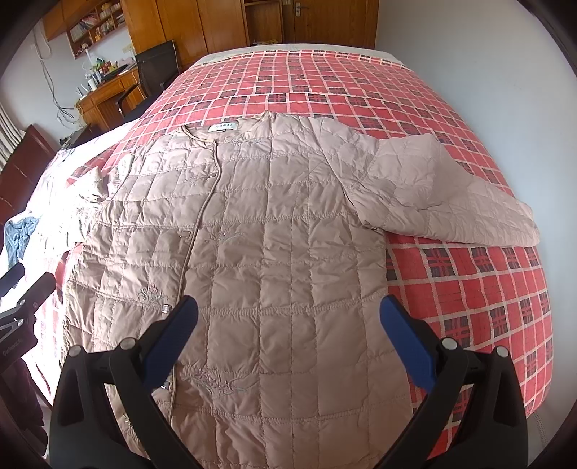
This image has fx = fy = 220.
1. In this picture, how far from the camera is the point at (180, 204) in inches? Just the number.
11.5
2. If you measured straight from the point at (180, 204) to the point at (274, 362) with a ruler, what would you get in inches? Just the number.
9.6
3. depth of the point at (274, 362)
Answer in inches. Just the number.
7.3
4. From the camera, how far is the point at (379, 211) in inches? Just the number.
9.8
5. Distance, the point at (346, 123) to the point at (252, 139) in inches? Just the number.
7.4
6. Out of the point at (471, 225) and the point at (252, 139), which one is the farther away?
point at (252, 139)
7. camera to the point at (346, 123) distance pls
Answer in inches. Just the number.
15.2
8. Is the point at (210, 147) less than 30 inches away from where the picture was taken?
yes
